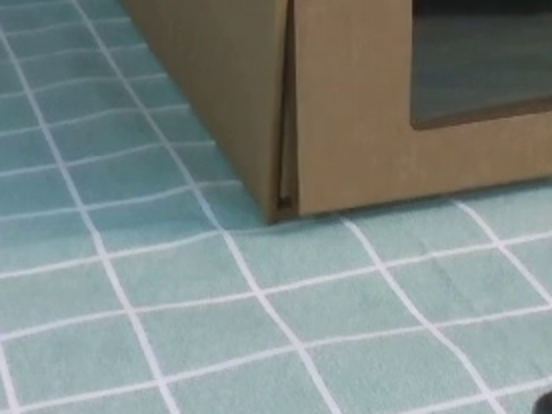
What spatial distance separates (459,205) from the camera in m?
0.500

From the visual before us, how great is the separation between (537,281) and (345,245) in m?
0.071

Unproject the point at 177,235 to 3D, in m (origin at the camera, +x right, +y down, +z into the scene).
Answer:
(-0.039, 0.011, 0.473)

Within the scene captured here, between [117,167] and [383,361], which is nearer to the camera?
[383,361]

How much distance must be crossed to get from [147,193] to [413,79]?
4.64 inches

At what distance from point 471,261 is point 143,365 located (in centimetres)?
13.6

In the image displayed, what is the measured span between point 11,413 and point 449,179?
206mm

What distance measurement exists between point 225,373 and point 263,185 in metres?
0.103

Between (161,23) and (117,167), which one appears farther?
(161,23)

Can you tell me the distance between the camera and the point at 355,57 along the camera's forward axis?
45.0 centimetres

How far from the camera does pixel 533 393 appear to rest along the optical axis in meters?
0.398

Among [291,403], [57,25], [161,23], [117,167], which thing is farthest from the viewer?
[57,25]

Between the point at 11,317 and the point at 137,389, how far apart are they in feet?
0.200

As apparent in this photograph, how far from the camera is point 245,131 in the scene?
49.4 centimetres

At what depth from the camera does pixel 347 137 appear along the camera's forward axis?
46.6cm

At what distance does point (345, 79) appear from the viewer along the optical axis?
0.453m

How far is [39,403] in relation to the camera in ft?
1.255

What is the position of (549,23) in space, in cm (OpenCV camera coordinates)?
(10.5, -7.1, 48.6)

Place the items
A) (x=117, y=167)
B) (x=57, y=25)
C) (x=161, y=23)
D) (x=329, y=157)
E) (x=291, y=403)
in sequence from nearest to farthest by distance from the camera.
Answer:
1. (x=291, y=403)
2. (x=329, y=157)
3. (x=117, y=167)
4. (x=161, y=23)
5. (x=57, y=25)

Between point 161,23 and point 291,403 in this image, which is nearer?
point 291,403

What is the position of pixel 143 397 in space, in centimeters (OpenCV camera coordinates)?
(-4.3, 6.1, 38.7)

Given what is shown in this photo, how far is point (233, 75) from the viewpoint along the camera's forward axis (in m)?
0.498

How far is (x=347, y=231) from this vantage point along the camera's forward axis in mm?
479
